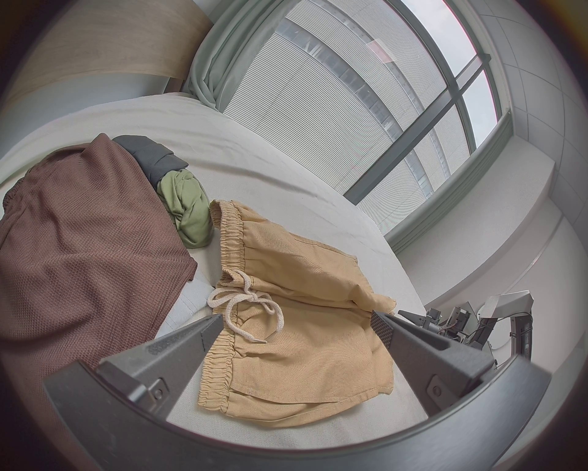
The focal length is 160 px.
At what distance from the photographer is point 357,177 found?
54.71 inches

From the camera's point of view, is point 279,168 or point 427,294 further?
point 427,294

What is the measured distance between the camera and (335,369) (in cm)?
19.1

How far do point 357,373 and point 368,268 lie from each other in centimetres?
42.0

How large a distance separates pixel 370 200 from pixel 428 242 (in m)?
1.052

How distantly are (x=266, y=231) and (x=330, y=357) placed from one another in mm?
217

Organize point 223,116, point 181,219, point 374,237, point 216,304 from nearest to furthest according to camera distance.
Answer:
point 216,304, point 181,219, point 223,116, point 374,237

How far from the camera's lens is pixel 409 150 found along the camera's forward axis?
1.092m

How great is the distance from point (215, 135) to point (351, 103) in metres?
1.042

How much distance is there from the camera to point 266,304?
195 mm

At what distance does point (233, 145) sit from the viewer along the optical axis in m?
0.527

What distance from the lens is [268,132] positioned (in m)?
1.019

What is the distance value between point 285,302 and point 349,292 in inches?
4.00

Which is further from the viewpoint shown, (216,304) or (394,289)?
(394,289)

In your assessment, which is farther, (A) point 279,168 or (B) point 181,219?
(A) point 279,168

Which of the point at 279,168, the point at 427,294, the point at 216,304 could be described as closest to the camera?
the point at 216,304

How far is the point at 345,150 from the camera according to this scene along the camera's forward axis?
119.4cm

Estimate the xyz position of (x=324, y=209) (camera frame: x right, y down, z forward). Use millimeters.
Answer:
(138, -113, 682)

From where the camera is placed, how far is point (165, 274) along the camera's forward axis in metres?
0.131

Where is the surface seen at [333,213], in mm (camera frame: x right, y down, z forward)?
(193, -102, 735)

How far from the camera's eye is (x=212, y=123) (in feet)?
1.872

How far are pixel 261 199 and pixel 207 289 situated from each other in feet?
0.905

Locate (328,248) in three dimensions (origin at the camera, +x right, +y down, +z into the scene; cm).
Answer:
(10.1, 3.7, 44.9)
